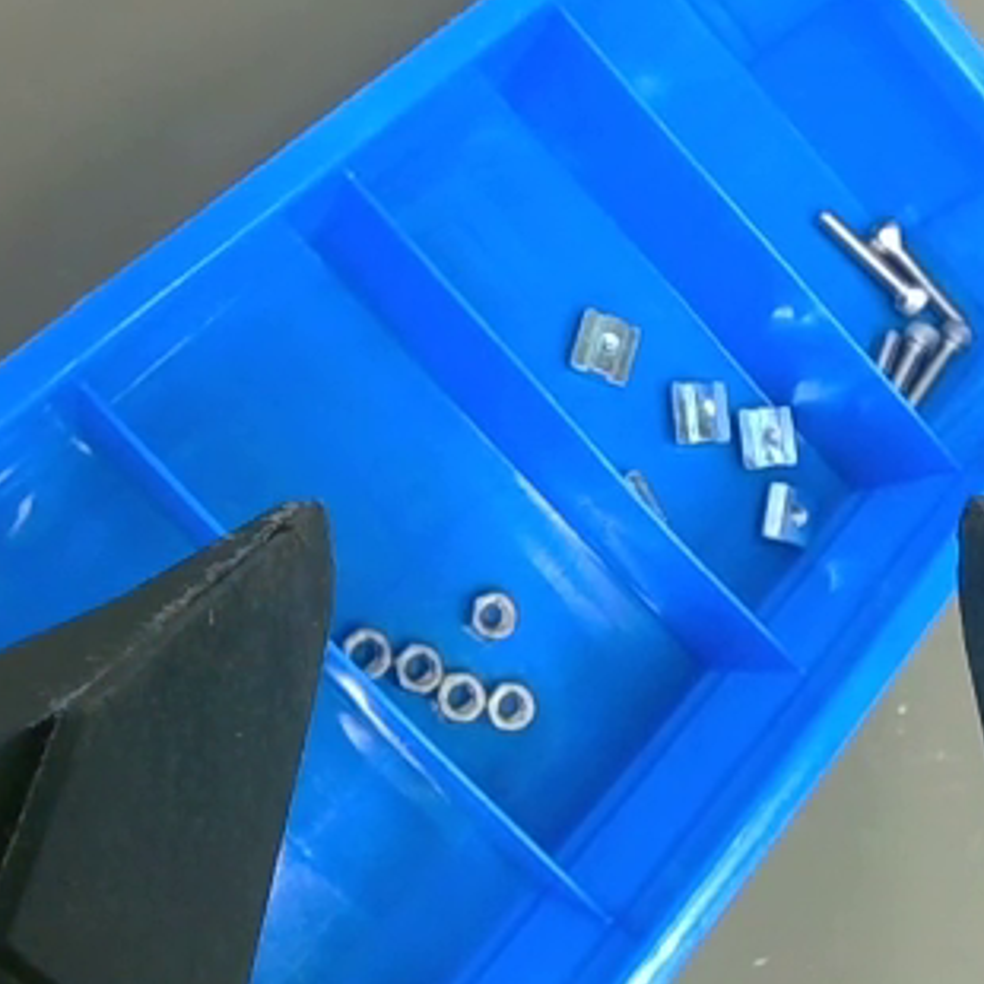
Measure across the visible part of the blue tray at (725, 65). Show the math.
True span ≈ 19.7 cm
Edge pixels: (203, 213), (739, 882)
Span in the image = √((739 − 203)² + (882 − 213)²) = 857 px
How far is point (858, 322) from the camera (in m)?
0.437
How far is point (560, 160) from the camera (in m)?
0.400
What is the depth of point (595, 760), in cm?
36.7
